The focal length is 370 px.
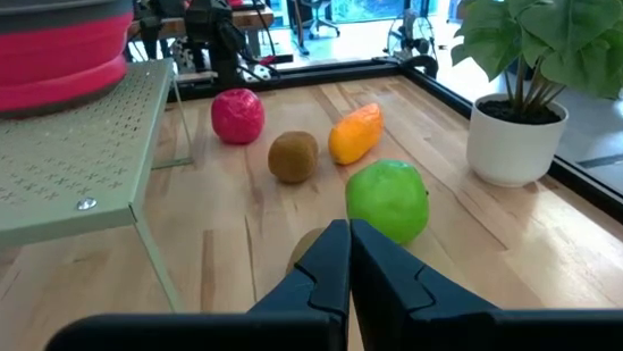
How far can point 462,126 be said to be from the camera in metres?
0.56

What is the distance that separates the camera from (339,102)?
2.187 feet

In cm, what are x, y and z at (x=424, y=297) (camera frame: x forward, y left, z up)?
(6.3, -2.0, -2.1)

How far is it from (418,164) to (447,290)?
42.3 centimetres

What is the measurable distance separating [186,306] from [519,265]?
28.4 centimetres

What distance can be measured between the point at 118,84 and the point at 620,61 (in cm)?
41.7

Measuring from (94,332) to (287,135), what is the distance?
410 millimetres

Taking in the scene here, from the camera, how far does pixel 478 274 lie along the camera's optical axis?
310 millimetres

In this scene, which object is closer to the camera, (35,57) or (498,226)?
(35,57)

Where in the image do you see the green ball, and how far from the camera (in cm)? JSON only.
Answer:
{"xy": [387, 201], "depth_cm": 30.7}

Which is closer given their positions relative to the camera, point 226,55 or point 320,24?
point 226,55

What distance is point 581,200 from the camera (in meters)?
0.39

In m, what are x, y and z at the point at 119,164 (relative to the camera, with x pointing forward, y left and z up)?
(0.227, 0.117, 0.007)

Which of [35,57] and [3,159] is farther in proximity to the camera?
[35,57]

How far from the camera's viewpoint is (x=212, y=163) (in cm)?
50.1

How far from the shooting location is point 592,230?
0.35 metres

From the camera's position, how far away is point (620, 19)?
0.26m

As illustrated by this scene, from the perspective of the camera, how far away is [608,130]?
2.35m
